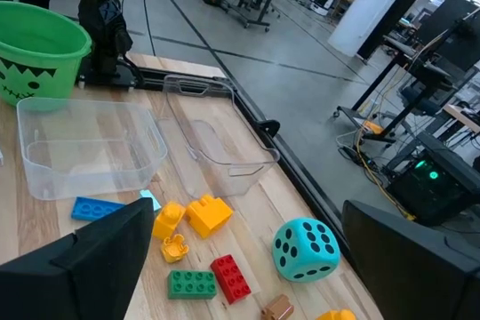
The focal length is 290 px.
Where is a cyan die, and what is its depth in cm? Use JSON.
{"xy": [306, 252], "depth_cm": 44.6}
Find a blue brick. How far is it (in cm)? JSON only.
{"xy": [91, 209], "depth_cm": 41.8}
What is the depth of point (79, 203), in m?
0.42
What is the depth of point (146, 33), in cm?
339.6
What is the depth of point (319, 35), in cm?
636.2
